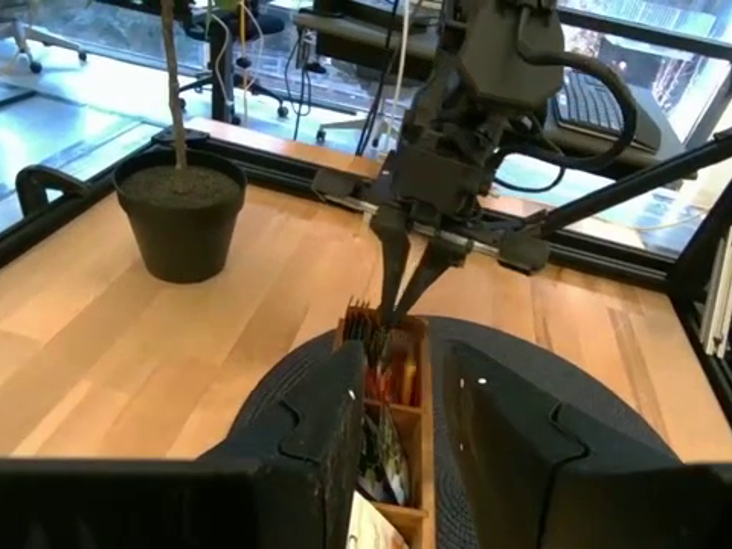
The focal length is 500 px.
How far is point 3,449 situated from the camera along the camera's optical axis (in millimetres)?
324

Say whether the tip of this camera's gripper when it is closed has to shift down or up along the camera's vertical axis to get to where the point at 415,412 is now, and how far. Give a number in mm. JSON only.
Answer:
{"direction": "down", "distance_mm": 81}

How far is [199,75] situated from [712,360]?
3.336m

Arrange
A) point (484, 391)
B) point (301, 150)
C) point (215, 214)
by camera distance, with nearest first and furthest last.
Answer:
point (484, 391) < point (215, 214) < point (301, 150)

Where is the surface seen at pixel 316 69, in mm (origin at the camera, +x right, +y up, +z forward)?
(-108, 442, 1064)

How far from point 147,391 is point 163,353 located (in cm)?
4.2

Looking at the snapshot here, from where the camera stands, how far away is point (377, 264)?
587mm

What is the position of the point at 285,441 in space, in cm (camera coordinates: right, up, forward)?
(-1.0, -2.1, 6.2)

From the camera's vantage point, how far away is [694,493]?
37 millimetres

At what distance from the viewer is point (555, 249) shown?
0.654 metres

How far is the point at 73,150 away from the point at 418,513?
2706mm

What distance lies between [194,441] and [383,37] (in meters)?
0.835

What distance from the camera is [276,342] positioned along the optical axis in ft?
1.489

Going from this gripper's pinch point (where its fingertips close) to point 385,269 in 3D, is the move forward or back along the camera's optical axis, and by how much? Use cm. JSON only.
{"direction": "forward", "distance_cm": 27.6}

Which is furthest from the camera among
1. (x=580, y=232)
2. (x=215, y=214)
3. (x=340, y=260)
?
(x=580, y=232)

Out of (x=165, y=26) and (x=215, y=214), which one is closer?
(x=165, y=26)

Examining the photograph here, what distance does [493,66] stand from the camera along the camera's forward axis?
303 mm

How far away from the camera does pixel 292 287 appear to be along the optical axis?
1.712ft

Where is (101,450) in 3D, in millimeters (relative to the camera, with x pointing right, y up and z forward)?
(-185, -123, 337)

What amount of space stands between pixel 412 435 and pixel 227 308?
22.1cm

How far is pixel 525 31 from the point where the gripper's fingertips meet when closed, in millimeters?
273

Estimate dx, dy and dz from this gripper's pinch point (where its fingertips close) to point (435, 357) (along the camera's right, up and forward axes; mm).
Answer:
(57, -59, 364)

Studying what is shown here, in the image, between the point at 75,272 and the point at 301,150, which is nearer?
the point at 75,272

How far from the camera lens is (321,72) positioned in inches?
42.22

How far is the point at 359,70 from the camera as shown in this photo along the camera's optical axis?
1011 mm

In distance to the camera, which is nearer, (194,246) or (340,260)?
(194,246)

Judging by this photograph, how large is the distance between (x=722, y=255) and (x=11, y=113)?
3176 mm
